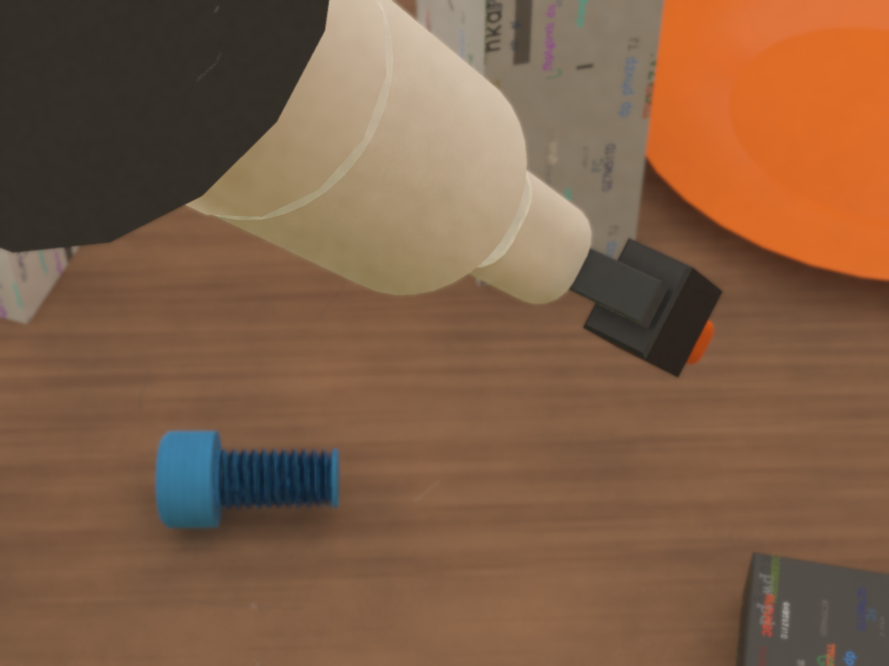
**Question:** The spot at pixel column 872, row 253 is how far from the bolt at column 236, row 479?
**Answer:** My estimate is 247 mm.

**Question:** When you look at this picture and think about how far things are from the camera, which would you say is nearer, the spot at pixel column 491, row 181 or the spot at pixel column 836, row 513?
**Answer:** The spot at pixel column 491, row 181 is closer to the camera.

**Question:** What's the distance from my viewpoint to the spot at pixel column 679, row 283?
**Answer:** That's 356 mm.

